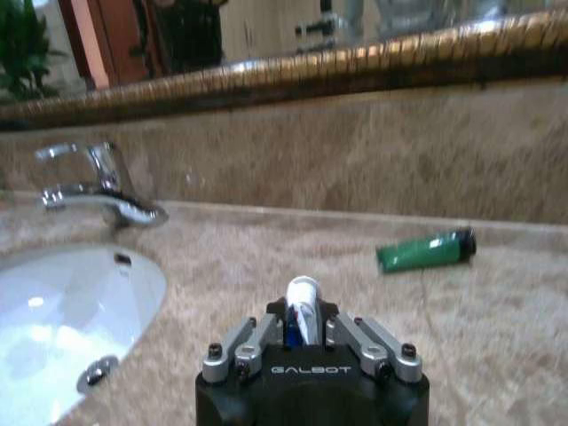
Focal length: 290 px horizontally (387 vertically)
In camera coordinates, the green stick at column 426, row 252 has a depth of 31.8 centimetres.
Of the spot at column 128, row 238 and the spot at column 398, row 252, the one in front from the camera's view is the spot at column 398, row 252.
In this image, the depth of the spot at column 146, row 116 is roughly 54.8 centimetres.
